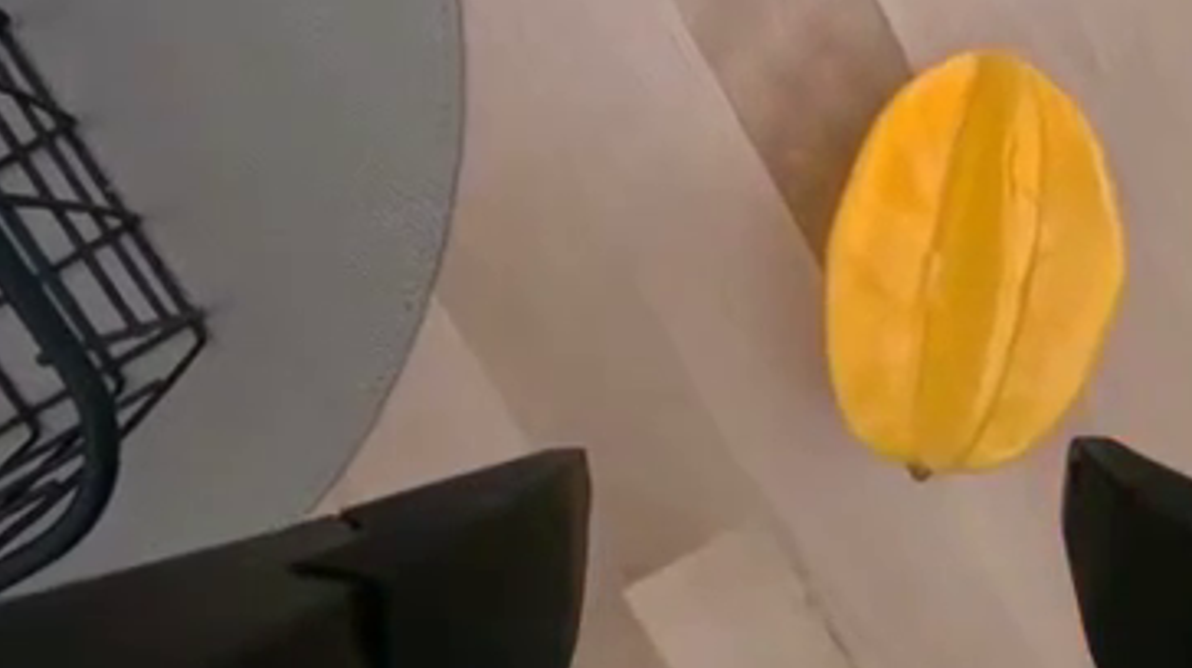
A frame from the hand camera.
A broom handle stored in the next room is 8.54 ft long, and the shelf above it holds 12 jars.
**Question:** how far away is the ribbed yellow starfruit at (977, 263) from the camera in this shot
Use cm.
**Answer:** 23.6 centimetres

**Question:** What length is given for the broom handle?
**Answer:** 8.54 ft

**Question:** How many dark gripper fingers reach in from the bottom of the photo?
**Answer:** Two dark gripper fingers reach in from the bottom.

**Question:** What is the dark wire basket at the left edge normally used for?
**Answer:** It is normally used for holding or carrying things.

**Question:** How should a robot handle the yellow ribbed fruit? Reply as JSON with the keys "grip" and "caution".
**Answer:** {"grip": "close gently around its sides", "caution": "avoid squeezing hard enough to dent or crush it"}

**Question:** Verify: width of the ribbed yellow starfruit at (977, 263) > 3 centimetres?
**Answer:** yes

